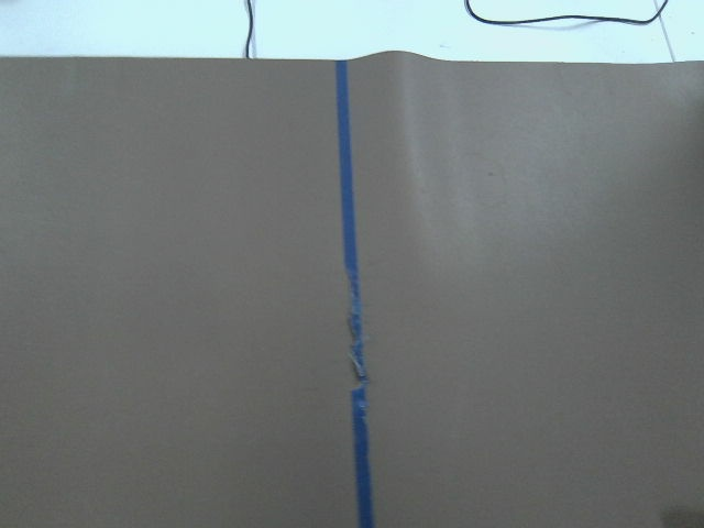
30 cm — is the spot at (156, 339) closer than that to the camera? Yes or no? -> no
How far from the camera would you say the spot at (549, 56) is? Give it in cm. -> about 58.4 cm
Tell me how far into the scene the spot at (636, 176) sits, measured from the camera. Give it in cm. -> about 43.7 cm
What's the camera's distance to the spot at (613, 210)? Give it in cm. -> about 42.6 cm
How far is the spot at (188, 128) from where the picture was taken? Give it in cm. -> about 45.8 cm
